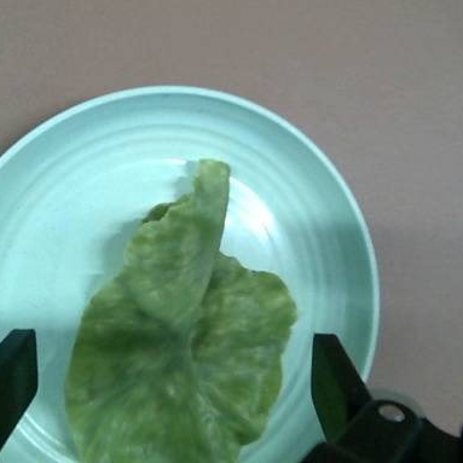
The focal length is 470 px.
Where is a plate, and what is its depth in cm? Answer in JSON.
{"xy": [44, 227], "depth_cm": 20.4}
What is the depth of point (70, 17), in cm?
21.7
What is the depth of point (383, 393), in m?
0.258
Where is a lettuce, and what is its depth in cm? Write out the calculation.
Pixel: (174, 372)
Opposite edges: (92, 298), (286, 341)
Size in the image = √((286 − 92)² + (341 − 298)²) = 199 px
Actual size ≈ 9.7 cm
Distance from the camera = focal length × actual size ÷ size in the image = 470 × 9.7 ÷ 199 = 22.9 cm
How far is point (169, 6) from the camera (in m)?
0.231
